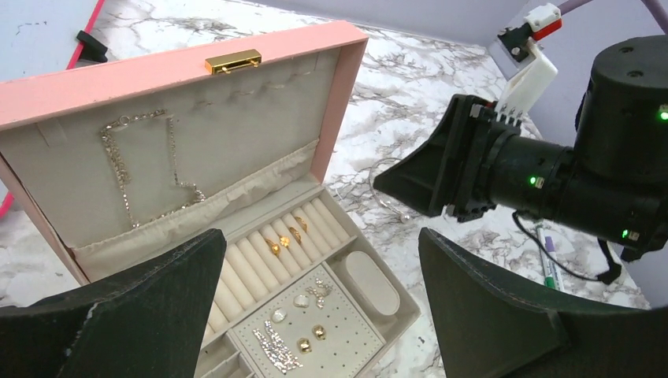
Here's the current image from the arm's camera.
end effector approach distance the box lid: 120 millimeters
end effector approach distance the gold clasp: 88 millimeters
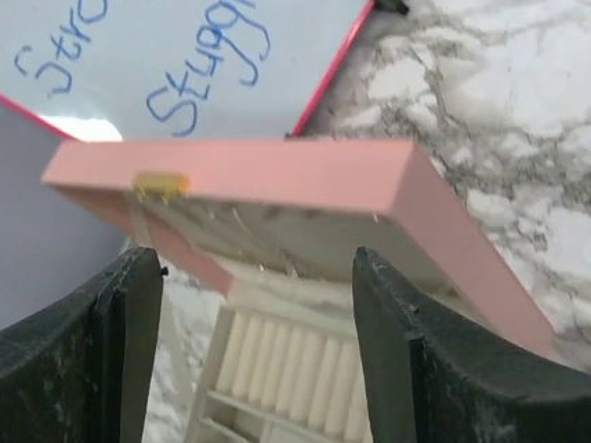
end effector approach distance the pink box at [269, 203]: 56 millimeters
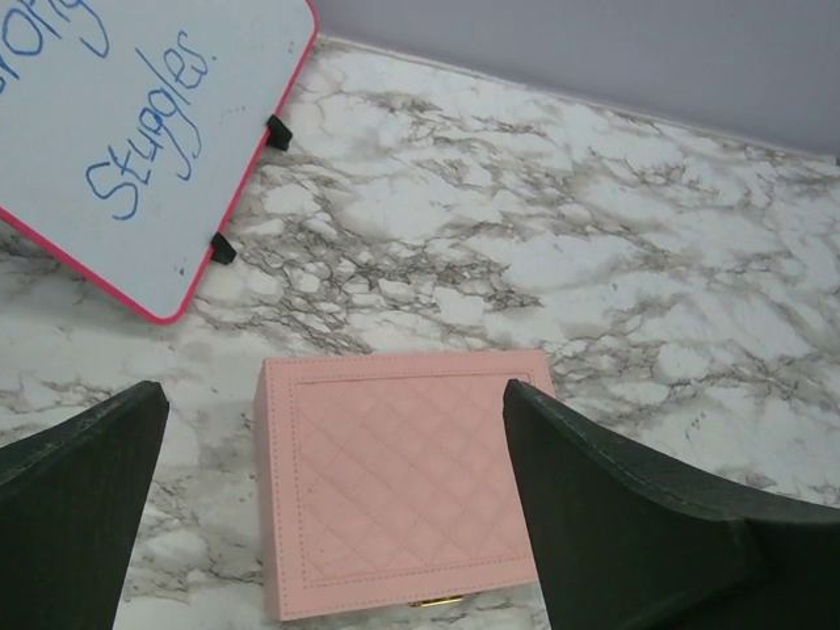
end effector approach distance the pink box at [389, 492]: 79 millimeters
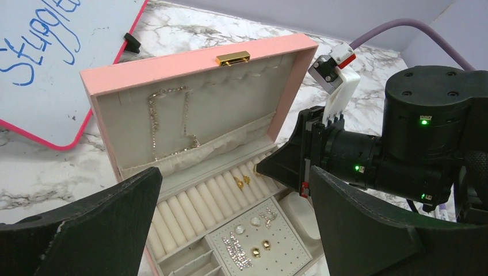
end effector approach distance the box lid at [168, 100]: 93 millimeters
